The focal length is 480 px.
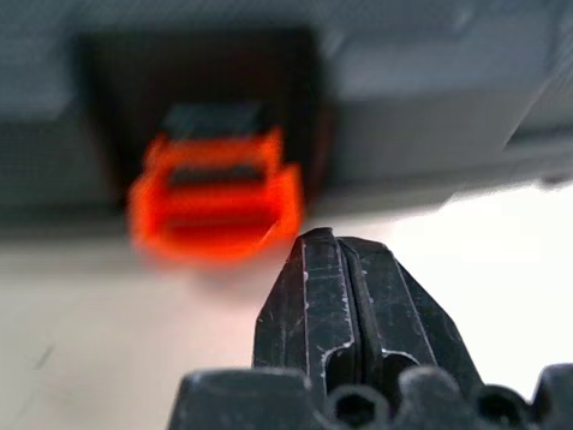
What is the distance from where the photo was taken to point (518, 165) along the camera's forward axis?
0.094 m

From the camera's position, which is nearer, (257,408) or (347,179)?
(257,408)

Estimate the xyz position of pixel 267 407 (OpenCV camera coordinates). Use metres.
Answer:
(-0.002, 0.020, 0.048)

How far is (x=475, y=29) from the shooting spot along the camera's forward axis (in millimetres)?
71

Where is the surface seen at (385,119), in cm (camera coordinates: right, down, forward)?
(1.6, -1.5, 7.5)

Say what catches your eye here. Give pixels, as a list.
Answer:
- small orange latch (214, 195)

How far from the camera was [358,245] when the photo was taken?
0.285 feet

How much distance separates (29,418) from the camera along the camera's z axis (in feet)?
0.346

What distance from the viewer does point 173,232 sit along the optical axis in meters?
0.080

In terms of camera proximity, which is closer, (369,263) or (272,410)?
(272,410)

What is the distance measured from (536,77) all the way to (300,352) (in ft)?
0.179

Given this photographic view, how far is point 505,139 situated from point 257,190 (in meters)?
0.046

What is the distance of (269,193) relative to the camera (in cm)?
8.0

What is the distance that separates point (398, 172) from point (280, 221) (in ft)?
0.086

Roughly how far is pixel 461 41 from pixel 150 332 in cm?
8.7

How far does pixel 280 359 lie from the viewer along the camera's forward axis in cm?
6.2

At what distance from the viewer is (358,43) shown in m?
0.069
